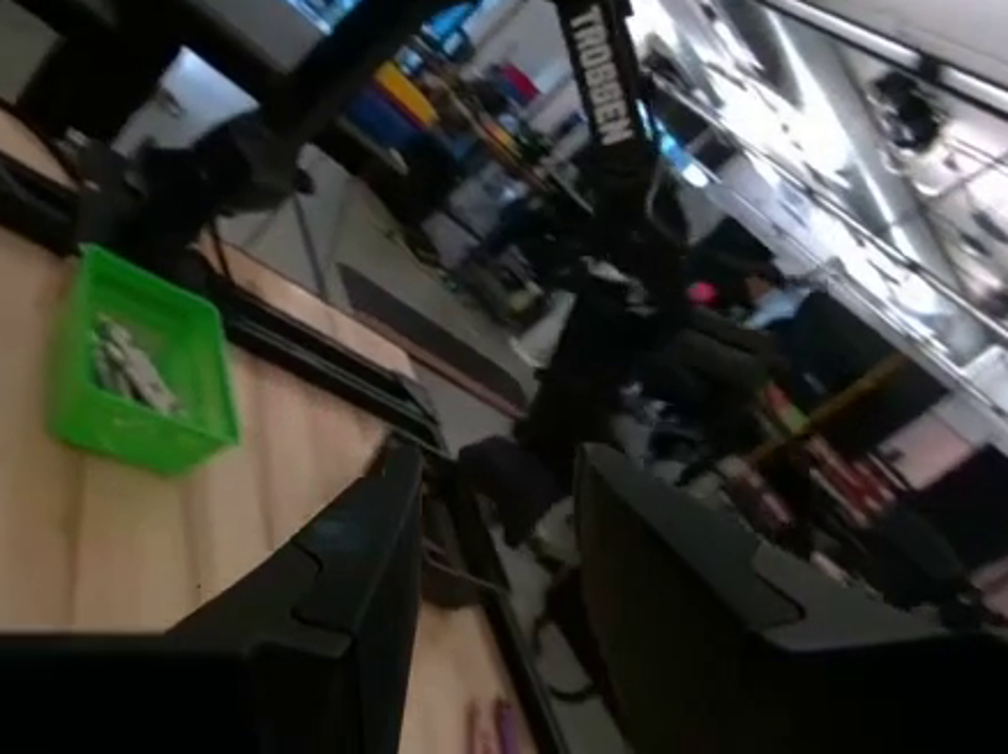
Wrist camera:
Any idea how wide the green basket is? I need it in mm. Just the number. 122
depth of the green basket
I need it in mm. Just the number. 456
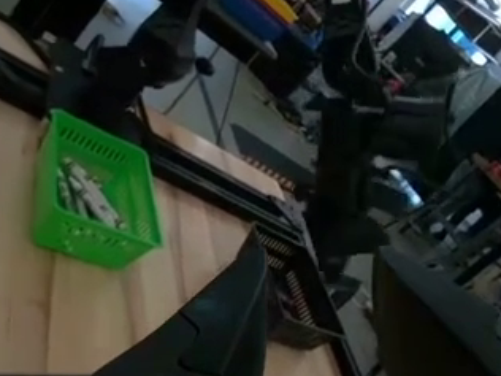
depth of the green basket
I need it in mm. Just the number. 452
